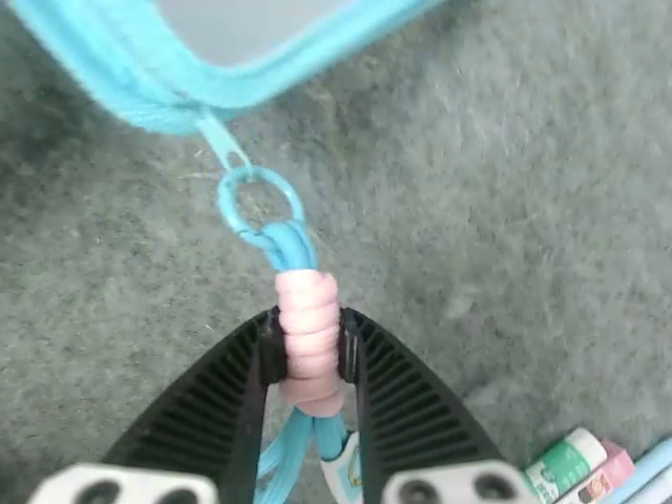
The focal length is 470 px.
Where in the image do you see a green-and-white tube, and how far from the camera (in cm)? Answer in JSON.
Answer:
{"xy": [562, 462], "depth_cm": 25.1}

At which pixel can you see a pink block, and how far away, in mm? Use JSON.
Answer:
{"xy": [601, 478], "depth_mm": 252}

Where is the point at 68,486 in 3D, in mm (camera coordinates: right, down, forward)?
(-41, 35, 71)

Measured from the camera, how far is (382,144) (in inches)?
9.48

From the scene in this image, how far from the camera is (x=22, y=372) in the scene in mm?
212

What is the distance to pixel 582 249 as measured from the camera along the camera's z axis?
26.4 cm

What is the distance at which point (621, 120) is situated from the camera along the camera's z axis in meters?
0.268

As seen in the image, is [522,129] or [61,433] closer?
[61,433]

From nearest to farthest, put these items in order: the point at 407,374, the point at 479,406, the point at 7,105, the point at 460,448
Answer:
the point at 460,448, the point at 407,374, the point at 7,105, the point at 479,406

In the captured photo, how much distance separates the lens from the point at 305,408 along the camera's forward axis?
132mm

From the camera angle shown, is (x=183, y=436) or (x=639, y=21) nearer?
(x=183, y=436)

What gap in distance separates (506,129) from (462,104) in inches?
1.10

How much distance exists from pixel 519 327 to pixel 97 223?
218 millimetres

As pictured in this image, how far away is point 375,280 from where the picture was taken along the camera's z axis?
0.792 ft

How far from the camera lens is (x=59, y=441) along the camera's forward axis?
0.215 metres

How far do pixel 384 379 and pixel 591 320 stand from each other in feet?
0.672

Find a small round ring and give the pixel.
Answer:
(253, 201)

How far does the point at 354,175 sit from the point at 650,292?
0.608ft

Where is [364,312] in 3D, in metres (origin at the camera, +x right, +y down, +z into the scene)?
(0.010, 0.031, 0.241)

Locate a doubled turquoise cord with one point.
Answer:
[289, 245]

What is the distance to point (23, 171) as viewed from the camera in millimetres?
209
